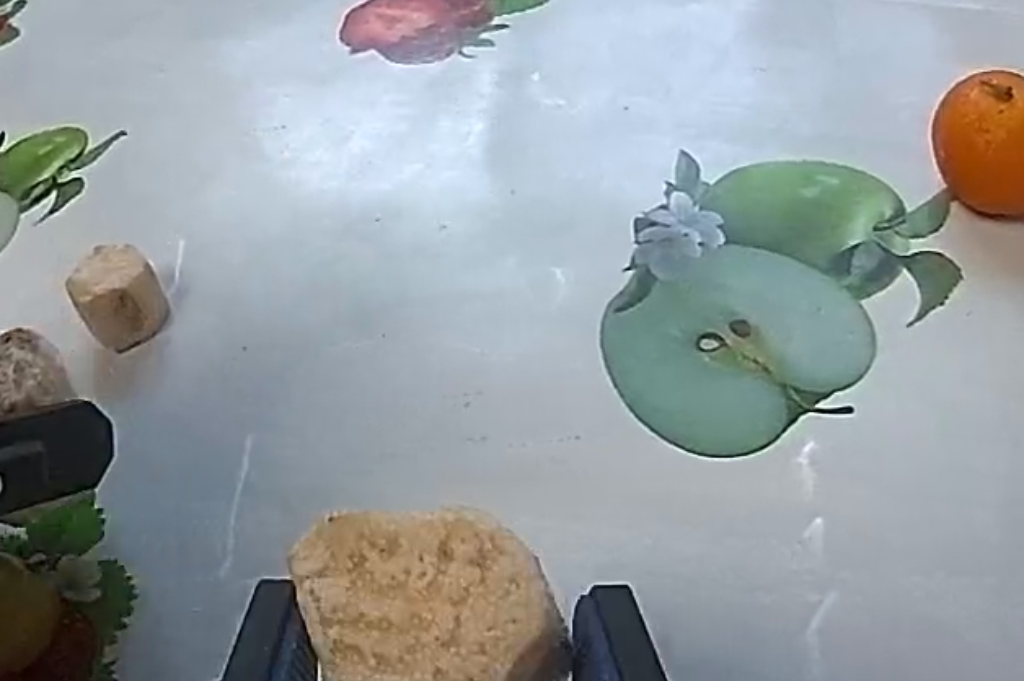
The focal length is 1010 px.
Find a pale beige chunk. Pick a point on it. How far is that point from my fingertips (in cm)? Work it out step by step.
Where the fingertips would meet: at (445, 630), depth ≈ 12.9 cm
Pale beige chunk: at (429, 634), depth ≈ 10.6 cm
Forward = object depth - fingertip depth = 10.6 - 12.9 = -2.3 cm
Right of the fingertips ≈ -0.2 cm
Down from the fingertips ≈ -0.6 cm
Total distance = √(forward² + right² + down²) = √((-2.3)² + (-0.2)² + (-0.6)²) = 2.4 cm
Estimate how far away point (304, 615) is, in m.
0.11
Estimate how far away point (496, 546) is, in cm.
10.9
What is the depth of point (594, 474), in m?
0.20
